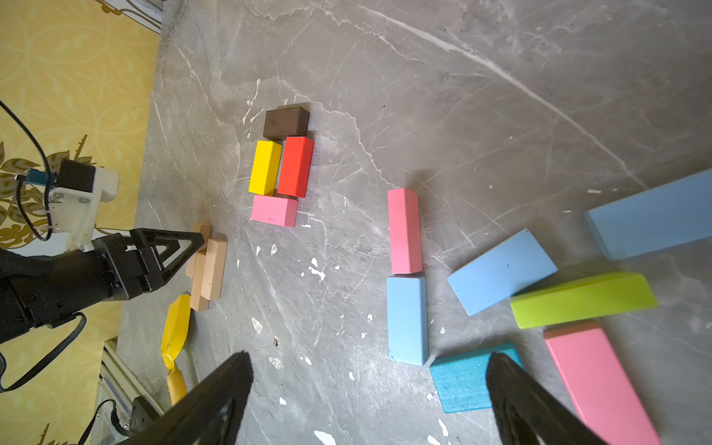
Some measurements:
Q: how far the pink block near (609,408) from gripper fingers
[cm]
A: 14.3 cm
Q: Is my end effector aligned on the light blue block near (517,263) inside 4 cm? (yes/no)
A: No
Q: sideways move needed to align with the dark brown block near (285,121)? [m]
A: Left: 0.090 m
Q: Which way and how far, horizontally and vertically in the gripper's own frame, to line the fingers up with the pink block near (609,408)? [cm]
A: Right: 13.1 cm and down: 5.5 cm
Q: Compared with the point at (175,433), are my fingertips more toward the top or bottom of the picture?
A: Top
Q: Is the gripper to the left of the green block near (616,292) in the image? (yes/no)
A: Yes
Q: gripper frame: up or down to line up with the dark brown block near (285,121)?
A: Up
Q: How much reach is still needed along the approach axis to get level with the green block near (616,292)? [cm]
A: 3.6 cm
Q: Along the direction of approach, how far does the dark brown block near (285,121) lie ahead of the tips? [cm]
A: 23.9 cm
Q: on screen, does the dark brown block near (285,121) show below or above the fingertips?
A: Above
